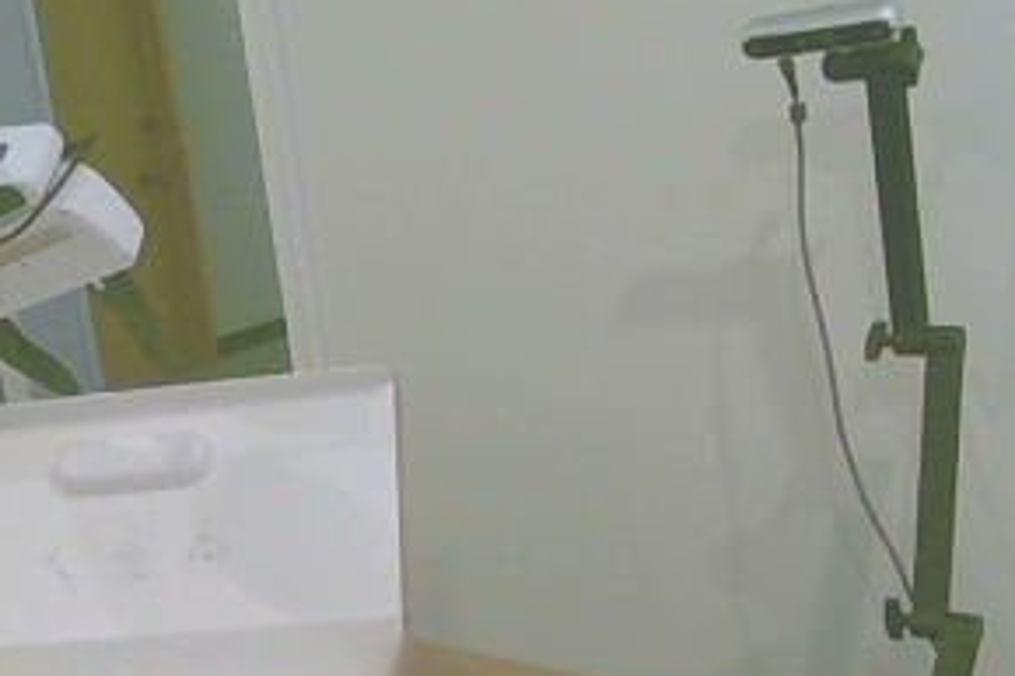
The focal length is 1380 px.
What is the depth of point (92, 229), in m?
0.925
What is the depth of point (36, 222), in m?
0.923
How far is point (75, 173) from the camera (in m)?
0.924
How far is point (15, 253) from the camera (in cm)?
95.6
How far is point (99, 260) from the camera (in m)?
0.950
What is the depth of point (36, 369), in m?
1.048
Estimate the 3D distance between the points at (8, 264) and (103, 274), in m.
0.065
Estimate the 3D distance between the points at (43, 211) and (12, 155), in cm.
4.2
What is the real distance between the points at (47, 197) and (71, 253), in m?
0.058
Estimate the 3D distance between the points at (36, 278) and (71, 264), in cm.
3.1
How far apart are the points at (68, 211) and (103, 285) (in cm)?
7.8
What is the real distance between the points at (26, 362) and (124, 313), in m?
0.101
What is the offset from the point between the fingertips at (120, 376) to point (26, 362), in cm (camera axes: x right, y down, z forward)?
-6.8, -1.0, -1.7
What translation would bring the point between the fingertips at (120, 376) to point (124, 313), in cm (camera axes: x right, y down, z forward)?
1.5, -4.3, -6.5
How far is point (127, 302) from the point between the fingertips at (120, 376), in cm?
8.8
